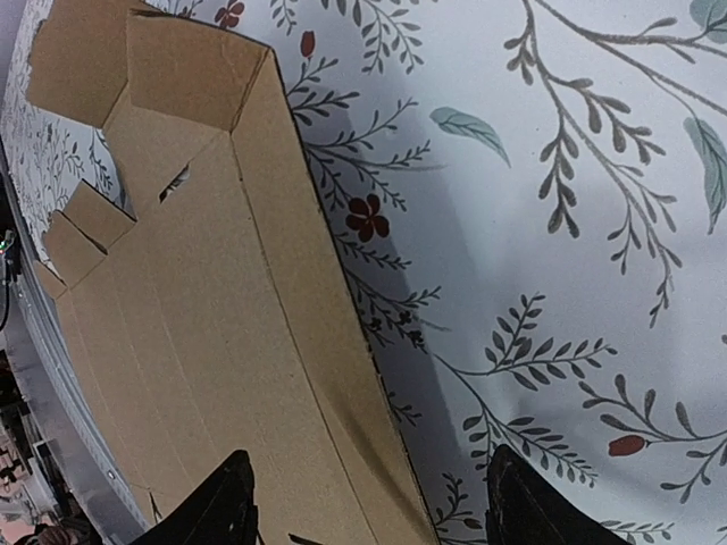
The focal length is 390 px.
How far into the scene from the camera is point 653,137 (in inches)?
2.81

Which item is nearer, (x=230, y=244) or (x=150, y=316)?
(x=230, y=244)

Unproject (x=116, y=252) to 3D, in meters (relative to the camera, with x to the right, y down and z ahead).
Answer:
(-0.141, -0.010, 0.188)

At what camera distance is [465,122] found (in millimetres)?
94

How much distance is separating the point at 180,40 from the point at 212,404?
0.149 m

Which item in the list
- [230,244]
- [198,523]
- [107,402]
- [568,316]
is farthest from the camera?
[107,402]

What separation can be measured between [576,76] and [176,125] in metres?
0.143

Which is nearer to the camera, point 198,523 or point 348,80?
point 198,523

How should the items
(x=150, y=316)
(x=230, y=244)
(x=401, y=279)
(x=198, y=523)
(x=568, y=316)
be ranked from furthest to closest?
(x=150, y=316) → (x=230, y=244) → (x=401, y=279) → (x=568, y=316) → (x=198, y=523)

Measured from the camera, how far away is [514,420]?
3.98 inches

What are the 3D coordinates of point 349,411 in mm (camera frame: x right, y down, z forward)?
(-5, 45, 119)

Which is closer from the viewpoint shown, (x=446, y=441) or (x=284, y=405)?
(x=446, y=441)

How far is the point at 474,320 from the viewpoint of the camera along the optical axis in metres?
0.103

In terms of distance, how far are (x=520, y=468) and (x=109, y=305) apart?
236mm

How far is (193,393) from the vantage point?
17.0cm

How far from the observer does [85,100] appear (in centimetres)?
14.1

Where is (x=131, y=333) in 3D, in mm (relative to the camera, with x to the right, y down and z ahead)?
(-136, 37, 195)

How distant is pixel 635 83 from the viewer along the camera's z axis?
71mm

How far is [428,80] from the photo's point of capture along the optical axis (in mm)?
97

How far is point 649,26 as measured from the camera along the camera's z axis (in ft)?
0.213

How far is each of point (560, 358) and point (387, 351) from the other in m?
0.052

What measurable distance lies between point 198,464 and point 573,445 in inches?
7.46

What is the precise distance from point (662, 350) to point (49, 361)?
0.534 m
